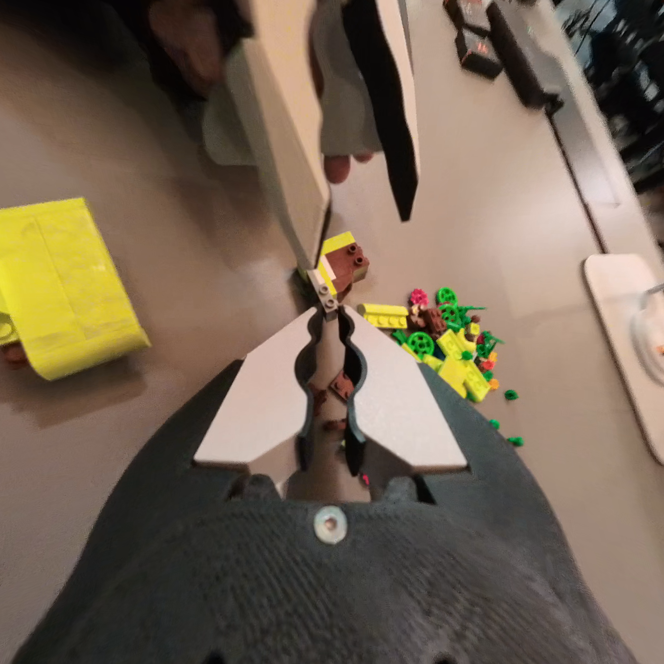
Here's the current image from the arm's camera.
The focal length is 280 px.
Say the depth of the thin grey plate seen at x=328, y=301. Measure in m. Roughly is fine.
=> 0.14
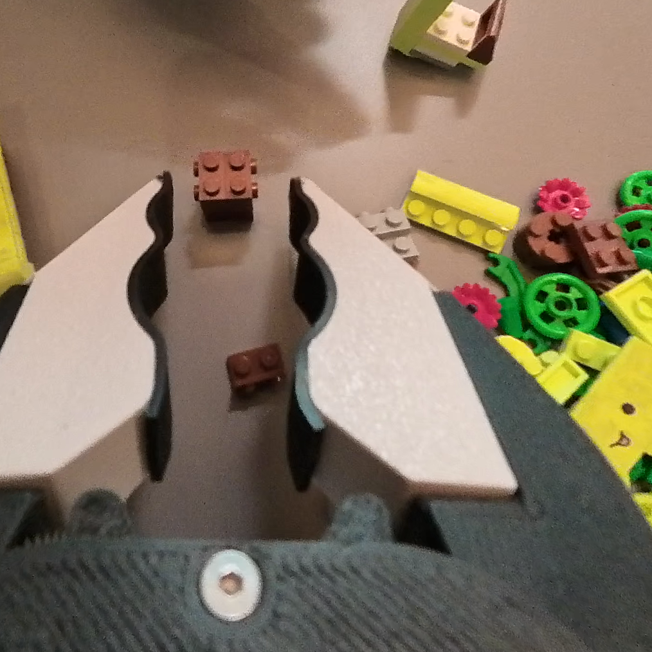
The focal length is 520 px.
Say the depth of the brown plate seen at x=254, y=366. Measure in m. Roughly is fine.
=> 0.15
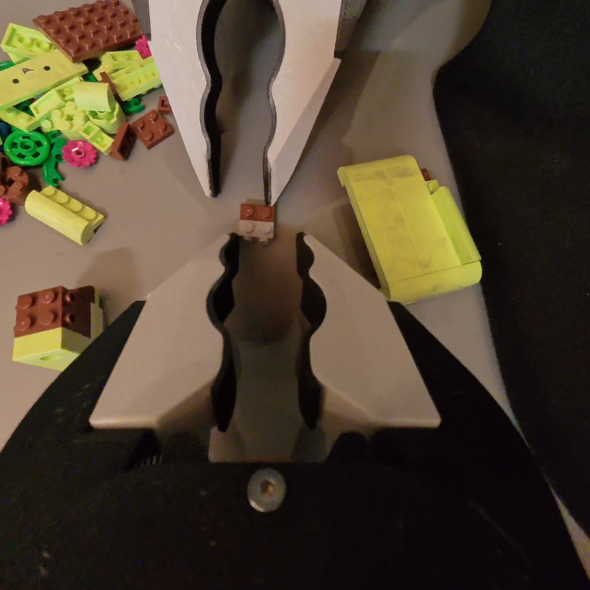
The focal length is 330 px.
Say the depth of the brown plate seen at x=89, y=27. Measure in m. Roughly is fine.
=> 0.15
